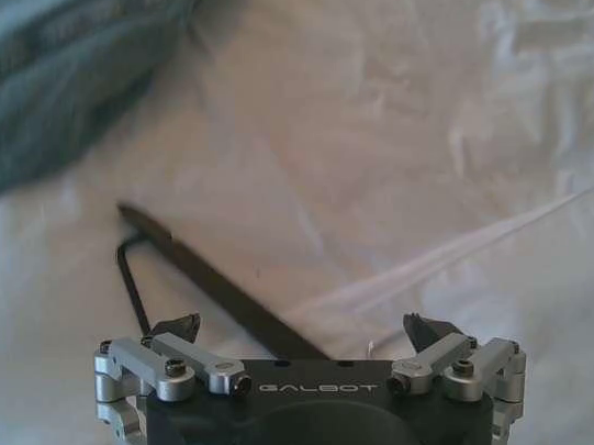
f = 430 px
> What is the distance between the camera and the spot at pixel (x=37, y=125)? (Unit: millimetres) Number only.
363
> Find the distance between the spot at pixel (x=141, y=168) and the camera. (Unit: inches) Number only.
15.5
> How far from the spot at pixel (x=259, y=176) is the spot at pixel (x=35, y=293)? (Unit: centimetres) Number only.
21.6
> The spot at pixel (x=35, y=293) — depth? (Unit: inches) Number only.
13.2
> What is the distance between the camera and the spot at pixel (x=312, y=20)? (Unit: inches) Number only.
20.0
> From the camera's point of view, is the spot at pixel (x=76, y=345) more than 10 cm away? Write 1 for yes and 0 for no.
1
